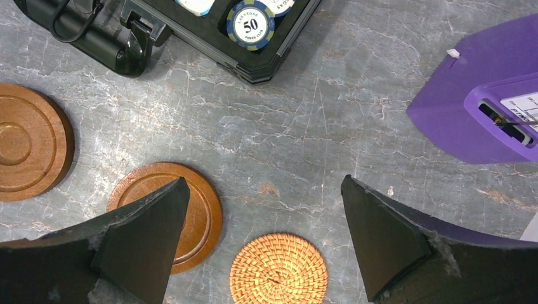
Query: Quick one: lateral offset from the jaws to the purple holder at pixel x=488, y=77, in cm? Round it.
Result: 17 centimeters to the right
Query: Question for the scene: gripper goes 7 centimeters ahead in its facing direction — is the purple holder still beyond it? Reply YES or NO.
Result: YES
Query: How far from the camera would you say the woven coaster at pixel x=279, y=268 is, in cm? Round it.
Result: 27 centimeters
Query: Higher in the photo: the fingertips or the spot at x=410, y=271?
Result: The fingertips
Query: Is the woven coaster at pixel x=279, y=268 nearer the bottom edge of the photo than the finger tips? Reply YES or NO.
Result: YES
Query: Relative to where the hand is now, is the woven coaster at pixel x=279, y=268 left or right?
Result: Right
